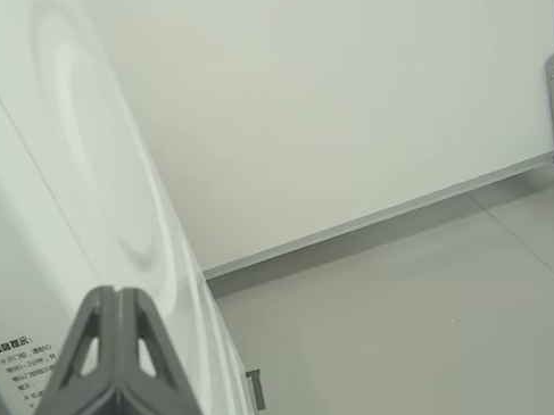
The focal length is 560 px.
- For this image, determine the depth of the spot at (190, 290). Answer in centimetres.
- approximately 60.2 centimetres
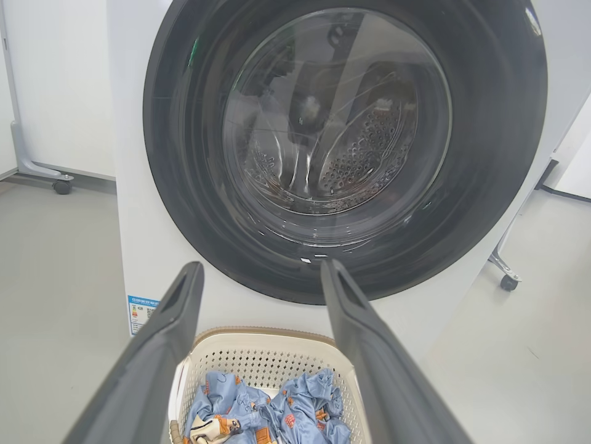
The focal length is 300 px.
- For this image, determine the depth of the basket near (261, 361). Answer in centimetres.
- approximately 44.3 centimetres
